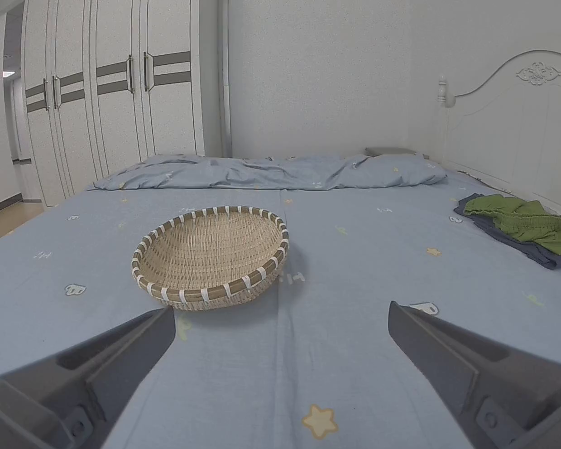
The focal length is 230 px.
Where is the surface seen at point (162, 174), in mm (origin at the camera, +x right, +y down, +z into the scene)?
(-502, -203, 917)

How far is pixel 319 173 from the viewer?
912mm

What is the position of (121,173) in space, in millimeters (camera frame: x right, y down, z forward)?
(-771, -227, 990)

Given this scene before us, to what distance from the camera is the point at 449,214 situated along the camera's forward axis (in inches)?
25.33

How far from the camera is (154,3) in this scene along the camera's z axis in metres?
0.91

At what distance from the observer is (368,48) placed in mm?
1499

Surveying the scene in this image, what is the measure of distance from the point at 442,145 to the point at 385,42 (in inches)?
39.43

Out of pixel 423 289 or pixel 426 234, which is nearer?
pixel 423 289

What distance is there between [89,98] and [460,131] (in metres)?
2.34

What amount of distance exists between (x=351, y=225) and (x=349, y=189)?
308mm

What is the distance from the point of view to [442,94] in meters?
1.18

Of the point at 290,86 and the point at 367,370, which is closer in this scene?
the point at 367,370

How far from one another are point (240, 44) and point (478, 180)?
1841mm

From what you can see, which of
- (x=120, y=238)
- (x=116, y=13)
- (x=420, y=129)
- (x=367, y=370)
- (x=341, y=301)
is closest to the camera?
(x=367, y=370)

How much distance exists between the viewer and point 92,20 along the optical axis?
2.939ft

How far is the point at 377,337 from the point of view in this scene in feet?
1.00

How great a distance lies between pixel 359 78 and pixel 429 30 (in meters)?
0.66

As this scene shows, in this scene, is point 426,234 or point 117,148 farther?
point 117,148

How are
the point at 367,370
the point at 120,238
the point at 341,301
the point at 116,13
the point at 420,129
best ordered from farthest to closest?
1. the point at 420,129
2. the point at 116,13
3. the point at 120,238
4. the point at 341,301
5. the point at 367,370

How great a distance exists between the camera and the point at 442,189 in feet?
2.83

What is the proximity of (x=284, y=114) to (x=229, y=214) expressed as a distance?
1479mm

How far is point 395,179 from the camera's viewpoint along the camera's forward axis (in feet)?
2.98

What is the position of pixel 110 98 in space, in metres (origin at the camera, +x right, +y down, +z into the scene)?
(-1.089, -0.759, 1.154)
